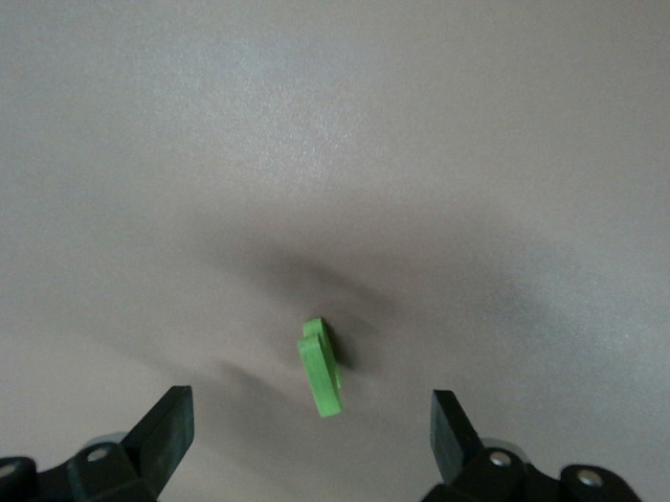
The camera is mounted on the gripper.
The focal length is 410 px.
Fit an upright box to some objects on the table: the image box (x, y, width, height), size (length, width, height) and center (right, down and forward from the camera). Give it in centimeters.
- green plastic block: [298, 318, 44, 99]; [3.1, 1.1, 2.7]; [-0.4, 4.4, 16.2] cm

